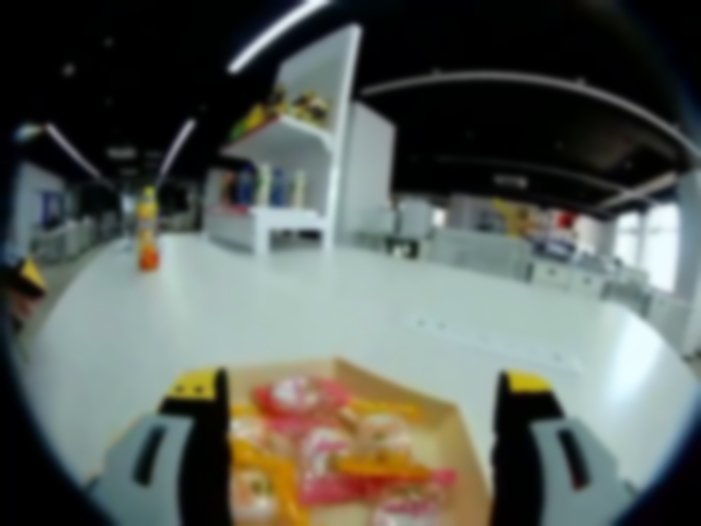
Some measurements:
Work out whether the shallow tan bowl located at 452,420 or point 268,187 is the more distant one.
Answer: Point 268,187.
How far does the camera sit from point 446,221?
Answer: ~257.3 inches.
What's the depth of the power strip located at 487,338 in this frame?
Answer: ~12.0 inches.
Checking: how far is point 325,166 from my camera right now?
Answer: ~37.9 inches.
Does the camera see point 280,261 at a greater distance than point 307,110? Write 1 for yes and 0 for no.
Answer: 0
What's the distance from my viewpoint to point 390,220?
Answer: ~101.8 inches.
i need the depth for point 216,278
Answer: ~18.2 inches.
